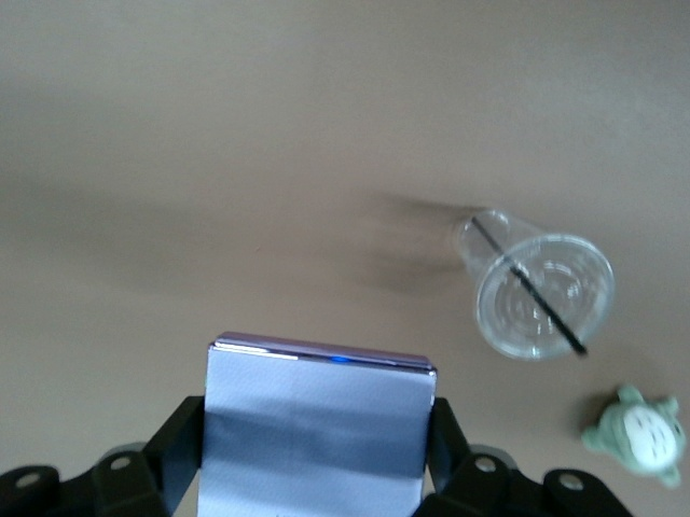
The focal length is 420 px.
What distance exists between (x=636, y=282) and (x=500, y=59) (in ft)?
0.93

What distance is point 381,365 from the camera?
0.13 m

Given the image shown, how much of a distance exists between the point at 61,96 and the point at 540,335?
46.1cm

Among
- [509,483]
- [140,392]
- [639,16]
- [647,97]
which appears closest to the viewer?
[509,483]

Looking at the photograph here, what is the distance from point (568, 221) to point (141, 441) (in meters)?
0.57

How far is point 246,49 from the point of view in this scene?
365mm

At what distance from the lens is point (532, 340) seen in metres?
0.31

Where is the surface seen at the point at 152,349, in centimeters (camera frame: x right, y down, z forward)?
(-22.6, 10.4, 48.1)

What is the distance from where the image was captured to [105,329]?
18.53 inches

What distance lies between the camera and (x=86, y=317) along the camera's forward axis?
1.524 feet

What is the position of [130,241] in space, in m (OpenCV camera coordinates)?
(-0.226, -0.019, 0.432)

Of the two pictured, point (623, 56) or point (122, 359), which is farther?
point (122, 359)

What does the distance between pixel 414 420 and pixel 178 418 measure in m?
0.07

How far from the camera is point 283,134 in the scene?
1.287 ft

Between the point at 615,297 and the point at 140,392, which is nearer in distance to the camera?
the point at 615,297

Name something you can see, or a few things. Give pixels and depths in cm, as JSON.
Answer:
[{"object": "phone", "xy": [318, 397], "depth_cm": 13.1}, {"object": "grey-green plush", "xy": [636, 431], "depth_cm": 45.6}]

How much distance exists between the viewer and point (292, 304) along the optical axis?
0.46 m

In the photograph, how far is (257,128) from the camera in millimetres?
390
